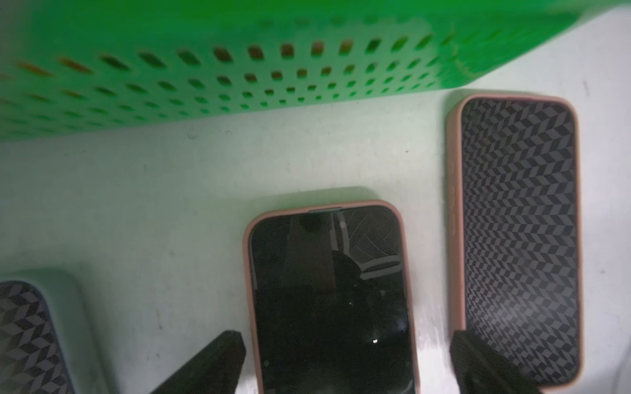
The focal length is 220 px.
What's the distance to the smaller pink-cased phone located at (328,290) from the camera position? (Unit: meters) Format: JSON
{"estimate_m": 0.101}
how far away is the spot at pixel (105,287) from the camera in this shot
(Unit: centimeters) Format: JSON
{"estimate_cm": 9.6}
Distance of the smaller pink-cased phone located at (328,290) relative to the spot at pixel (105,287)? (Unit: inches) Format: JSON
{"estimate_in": 3.8}
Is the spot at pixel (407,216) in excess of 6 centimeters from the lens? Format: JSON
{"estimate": true}
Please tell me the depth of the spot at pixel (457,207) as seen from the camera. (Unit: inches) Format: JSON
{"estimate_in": 4.6}
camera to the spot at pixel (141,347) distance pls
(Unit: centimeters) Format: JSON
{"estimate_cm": 9.7}
